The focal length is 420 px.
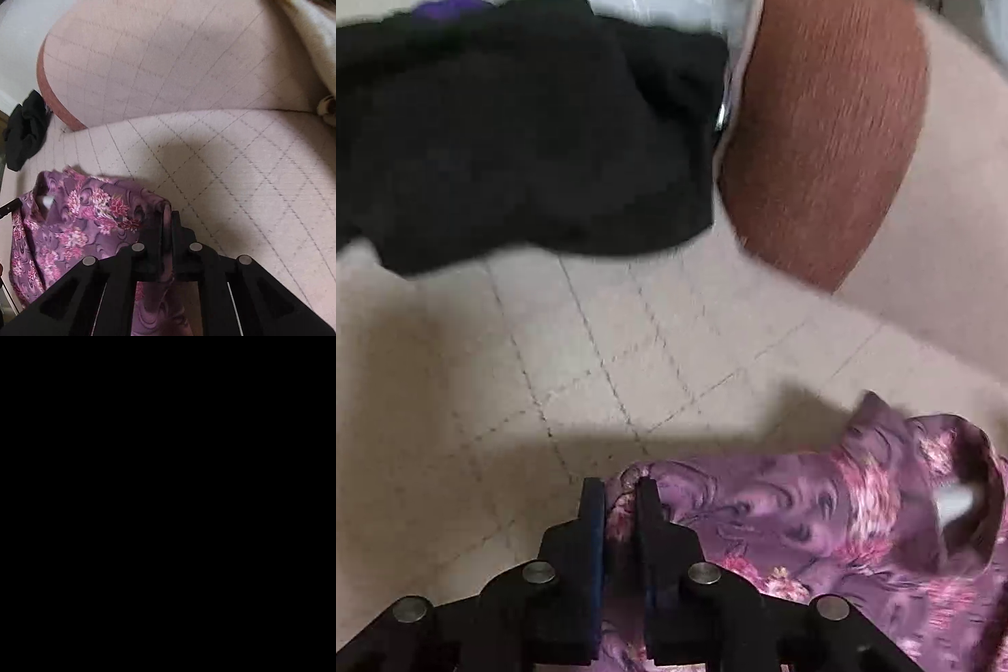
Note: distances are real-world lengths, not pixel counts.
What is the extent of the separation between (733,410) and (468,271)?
151mm

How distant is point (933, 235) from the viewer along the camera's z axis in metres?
0.272

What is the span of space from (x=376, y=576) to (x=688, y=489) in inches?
5.03

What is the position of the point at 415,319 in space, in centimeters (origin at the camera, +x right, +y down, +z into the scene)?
(-12.2, -1.0, 17.4)

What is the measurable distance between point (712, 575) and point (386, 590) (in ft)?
0.441

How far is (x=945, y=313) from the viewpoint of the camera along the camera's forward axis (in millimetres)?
310

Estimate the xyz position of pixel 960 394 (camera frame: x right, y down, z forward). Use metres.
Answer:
(0.228, 0.038, 0.271)

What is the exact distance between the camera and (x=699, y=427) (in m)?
0.190

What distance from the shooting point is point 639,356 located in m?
0.200

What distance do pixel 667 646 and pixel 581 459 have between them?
113 millimetres

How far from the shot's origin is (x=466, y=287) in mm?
191

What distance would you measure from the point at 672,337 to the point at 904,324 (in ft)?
0.655

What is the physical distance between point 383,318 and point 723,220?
0.214 metres

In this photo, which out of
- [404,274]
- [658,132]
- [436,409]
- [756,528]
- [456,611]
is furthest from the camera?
[658,132]

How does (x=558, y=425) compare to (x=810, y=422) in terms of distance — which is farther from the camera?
(x=810, y=422)

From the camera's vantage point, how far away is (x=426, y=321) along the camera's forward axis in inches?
6.92

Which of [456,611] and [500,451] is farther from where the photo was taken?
[500,451]

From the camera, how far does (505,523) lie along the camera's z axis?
14.2 cm

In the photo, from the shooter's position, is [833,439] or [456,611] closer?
[456,611]

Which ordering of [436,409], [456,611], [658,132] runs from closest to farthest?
1. [456,611]
2. [436,409]
3. [658,132]

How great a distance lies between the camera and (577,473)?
162mm

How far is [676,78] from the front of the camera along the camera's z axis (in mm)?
215

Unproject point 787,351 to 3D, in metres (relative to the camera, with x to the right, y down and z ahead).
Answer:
(0.066, 0.008, 0.232)
